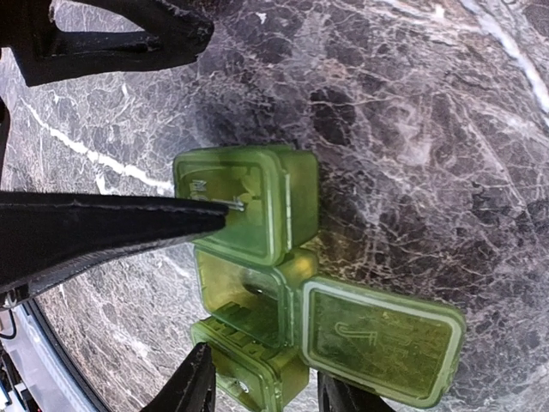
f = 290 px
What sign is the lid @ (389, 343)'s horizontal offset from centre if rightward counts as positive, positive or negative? Positive.
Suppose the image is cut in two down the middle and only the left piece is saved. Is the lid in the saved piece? No.
